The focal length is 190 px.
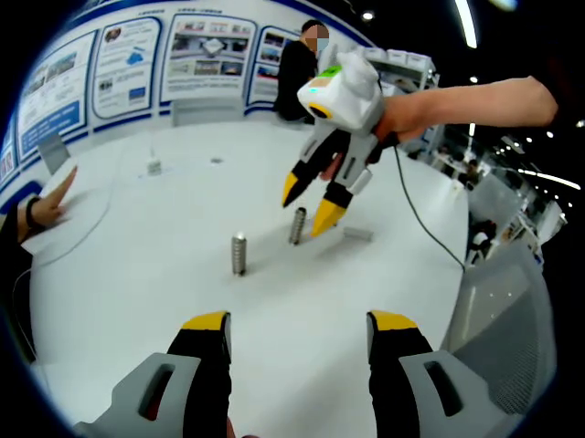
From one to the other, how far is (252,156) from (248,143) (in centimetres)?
14.0

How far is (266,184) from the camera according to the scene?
1.318 ft

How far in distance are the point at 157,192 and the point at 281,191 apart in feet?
0.843

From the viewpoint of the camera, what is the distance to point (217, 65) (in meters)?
1.381

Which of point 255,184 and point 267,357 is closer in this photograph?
point 267,357

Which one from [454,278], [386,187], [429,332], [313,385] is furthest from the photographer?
[386,187]

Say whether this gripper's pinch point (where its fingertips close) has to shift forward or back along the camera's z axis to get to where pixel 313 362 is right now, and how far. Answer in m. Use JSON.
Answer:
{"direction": "forward", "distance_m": 0.033}

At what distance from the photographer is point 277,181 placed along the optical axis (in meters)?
0.424

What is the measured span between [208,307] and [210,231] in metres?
0.119

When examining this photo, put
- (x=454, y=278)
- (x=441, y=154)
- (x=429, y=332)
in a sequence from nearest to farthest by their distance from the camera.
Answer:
(x=429, y=332) → (x=454, y=278) → (x=441, y=154)

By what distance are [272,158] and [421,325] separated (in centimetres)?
53.0

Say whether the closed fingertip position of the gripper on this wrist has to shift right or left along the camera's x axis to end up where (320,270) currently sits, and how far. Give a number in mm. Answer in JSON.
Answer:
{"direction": "right", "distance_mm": 28}

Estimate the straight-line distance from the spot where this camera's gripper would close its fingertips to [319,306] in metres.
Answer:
0.096

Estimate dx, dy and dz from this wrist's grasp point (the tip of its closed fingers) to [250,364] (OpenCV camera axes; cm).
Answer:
(-4.4, 6.8, 2.2)

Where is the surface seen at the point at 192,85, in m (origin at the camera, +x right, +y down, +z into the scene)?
(-1.044, -1.400, 1.382)

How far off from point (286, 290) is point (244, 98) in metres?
2.313

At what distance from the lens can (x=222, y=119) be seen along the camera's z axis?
91.8 centimetres

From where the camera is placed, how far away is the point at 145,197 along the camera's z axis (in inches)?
11.30

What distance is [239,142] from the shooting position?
0.618 metres

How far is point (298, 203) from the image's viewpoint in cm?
36.3

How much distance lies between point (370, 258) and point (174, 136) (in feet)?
2.644

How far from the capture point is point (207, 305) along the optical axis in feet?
0.573

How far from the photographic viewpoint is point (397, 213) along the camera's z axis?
41.9 cm

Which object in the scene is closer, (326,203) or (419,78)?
(326,203)

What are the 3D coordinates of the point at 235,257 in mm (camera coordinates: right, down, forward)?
(-64, 36, 196)

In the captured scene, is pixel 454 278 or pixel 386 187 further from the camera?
pixel 386 187

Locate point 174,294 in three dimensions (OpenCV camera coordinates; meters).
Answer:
(-0.133, 0.078, 0.172)
